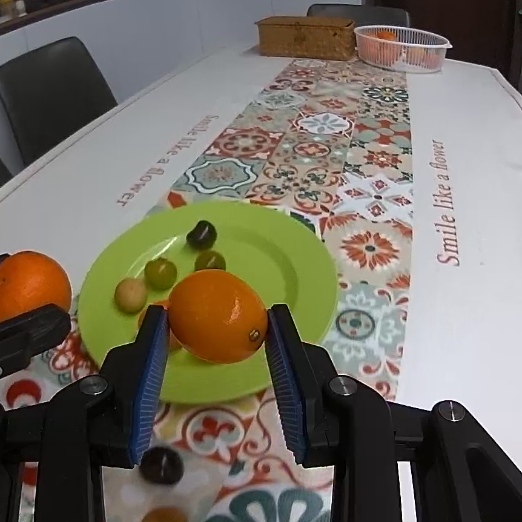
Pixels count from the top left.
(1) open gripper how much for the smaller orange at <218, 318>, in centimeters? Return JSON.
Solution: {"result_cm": 3.3}
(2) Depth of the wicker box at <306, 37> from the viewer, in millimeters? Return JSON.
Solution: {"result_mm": 889}
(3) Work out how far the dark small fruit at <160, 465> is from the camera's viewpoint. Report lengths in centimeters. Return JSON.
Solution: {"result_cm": 18.7}
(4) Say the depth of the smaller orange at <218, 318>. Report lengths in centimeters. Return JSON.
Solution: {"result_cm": 11.0}
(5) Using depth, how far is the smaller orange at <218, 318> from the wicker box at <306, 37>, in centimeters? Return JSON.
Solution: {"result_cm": 95.4}
